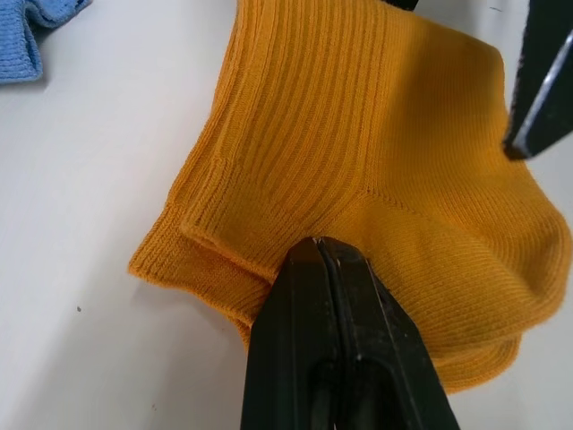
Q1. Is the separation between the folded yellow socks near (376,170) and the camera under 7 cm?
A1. No.

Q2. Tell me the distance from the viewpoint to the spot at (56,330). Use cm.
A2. 9.9

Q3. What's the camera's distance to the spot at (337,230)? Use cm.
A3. 9.9

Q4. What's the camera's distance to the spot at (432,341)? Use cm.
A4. 7.9

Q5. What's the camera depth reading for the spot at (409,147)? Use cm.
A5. 10.9

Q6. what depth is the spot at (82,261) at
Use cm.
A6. 10.6

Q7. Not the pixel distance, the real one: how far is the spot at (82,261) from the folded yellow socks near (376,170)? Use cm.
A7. 9.4

